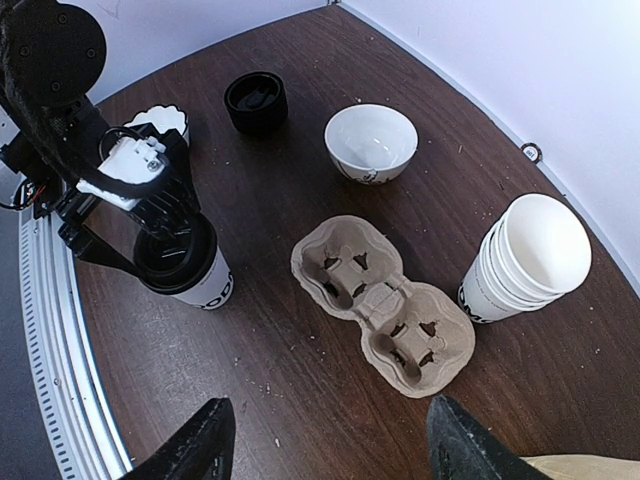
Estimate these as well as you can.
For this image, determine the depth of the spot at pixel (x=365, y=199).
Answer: 44.3 centimetres
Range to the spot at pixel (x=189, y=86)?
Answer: 57.9 centimetres
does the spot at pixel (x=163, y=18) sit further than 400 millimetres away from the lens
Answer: yes
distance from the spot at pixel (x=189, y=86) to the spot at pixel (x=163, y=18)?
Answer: 20.1 centimetres
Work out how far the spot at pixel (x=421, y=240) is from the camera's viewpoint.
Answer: 41.3 centimetres
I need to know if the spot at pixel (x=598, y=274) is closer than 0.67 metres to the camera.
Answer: yes
